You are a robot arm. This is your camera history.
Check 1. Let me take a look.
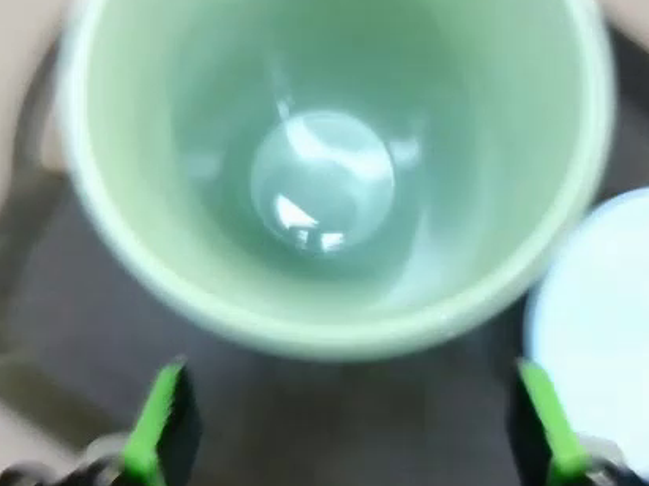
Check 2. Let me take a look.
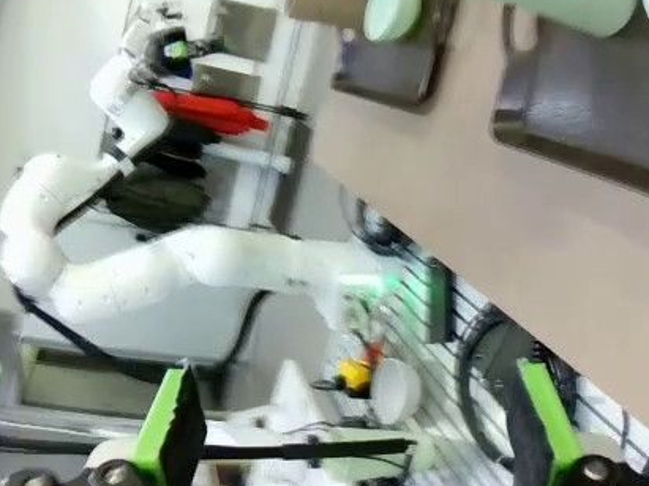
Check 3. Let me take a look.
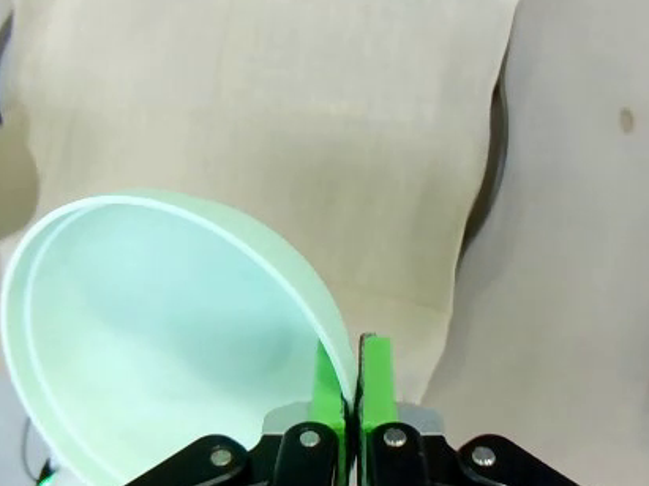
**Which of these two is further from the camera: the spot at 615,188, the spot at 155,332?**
The spot at 615,188

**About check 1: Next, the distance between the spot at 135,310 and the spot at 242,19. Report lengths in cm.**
15.5 cm

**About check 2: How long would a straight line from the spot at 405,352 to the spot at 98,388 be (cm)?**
428.3 cm

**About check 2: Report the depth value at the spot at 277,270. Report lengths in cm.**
104.4 cm

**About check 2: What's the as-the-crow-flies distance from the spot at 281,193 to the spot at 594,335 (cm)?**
429.9 cm

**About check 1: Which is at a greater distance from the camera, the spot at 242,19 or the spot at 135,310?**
The spot at 135,310

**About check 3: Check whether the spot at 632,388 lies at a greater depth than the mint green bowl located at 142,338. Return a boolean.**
True

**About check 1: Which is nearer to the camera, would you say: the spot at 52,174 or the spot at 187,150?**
The spot at 187,150

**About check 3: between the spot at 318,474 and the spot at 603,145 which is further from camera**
The spot at 603,145

